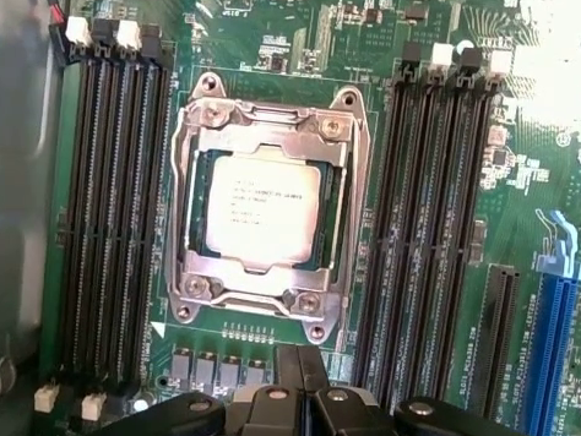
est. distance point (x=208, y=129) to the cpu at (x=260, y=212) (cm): 3.9
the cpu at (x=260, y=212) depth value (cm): 19.1
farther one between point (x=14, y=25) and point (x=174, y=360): point (x=174, y=360)
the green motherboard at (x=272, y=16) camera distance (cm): 19.5
